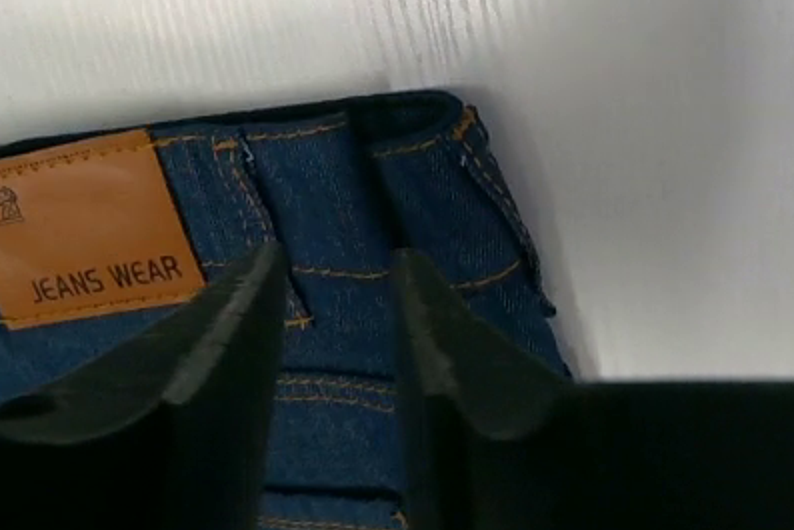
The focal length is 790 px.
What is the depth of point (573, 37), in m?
0.176
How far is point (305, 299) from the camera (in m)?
0.207
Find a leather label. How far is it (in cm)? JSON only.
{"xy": [73, 249], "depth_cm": 22.2}
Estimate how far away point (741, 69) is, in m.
0.165
